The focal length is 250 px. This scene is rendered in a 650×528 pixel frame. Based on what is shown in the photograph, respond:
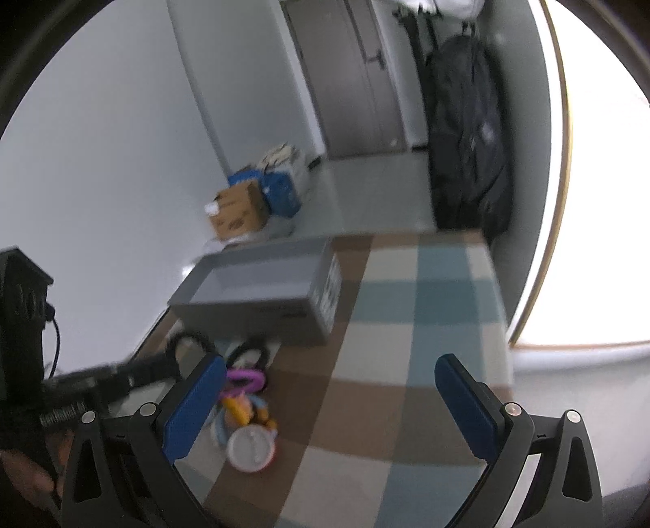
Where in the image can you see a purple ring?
(244, 375)

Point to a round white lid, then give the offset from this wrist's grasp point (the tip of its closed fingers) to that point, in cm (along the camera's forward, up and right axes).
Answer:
(249, 448), offset (2.1, -8.8, -6.3)

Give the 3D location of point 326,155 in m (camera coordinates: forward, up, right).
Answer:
(2.470, 1.369, -0.067)

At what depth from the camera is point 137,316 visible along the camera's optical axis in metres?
0.861

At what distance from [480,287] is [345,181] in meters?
1.792

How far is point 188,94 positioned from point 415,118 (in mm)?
1926

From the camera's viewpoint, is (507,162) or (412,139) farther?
(412,139)

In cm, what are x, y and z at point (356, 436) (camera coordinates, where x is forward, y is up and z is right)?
(16.0, -11.3, 1.8)

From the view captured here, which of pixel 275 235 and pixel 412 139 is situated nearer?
pixel 275 235

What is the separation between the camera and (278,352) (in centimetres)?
24.0

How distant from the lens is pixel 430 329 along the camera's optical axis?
215 mm

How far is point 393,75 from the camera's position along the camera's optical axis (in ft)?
5.433

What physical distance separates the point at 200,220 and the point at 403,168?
1554 millimetres

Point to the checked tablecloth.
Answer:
(406, 365)

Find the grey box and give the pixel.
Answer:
[259,296]

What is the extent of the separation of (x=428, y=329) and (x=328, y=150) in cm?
264.4

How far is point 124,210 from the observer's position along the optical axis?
2.511 feet

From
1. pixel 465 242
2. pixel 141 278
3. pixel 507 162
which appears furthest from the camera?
pixel 141 278

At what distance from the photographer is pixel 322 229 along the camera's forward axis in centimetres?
133.2

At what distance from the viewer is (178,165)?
983 millimetres

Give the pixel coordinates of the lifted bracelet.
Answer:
(189, 341)

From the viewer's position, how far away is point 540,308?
351mm
